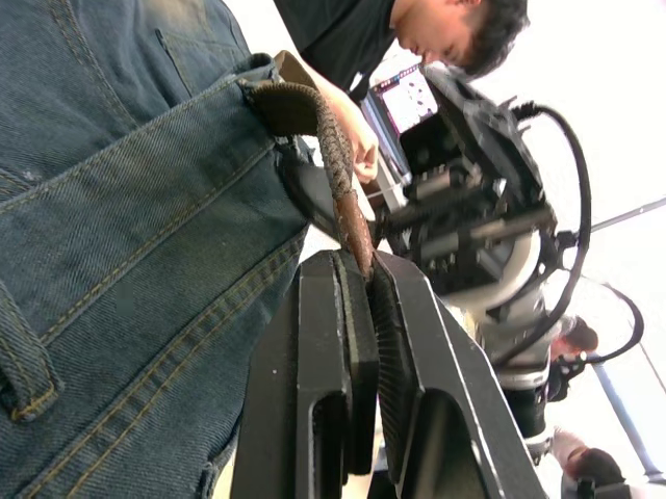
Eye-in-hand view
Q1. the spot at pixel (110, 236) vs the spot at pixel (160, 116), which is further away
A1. The spot at pixel (160, 116)

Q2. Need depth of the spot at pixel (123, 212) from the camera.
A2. 16.0 centimetres

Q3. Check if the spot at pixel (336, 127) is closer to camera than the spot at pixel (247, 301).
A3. Yes

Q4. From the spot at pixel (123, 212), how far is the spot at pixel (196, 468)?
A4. 10.1 centimetres

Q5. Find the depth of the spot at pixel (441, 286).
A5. 20.0 centimetres

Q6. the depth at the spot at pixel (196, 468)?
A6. 15.0 centimetres

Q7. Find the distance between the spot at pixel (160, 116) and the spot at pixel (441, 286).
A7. 15.4 centimetres

